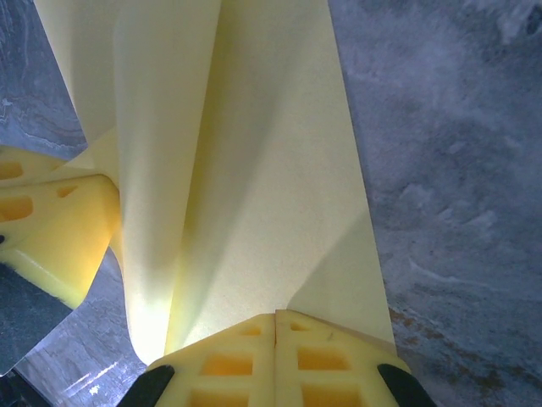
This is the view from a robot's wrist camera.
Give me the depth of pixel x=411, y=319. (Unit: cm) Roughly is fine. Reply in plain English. Measured from the camera, pixel x=411, y=319 is 7 cm away.
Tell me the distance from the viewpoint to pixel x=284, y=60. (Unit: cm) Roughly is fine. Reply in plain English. Pixel x=284, y=60 has a depth from the camera of 7 cm.
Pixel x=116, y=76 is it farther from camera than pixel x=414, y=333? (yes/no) Yes.
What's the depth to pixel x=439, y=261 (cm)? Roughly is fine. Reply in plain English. The camera is separated from pixel x=439, y=261 by 6 cm.
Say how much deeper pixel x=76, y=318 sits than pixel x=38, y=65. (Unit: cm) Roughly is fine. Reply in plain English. The additional distance from the camera to pixel x=76, y=318, beyond pixel x=38, y=65, is 7 cm.
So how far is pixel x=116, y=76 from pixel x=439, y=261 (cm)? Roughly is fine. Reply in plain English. As the crow flies, pixel x=116, y=76 to pixel x=439, y=261 is 10 cm.
